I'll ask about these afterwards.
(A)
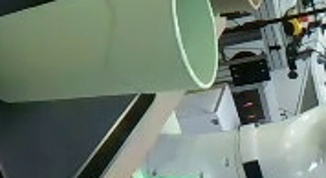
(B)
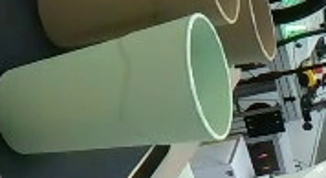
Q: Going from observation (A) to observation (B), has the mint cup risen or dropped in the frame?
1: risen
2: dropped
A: 2: dropped
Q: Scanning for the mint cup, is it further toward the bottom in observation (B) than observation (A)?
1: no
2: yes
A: 2: yes
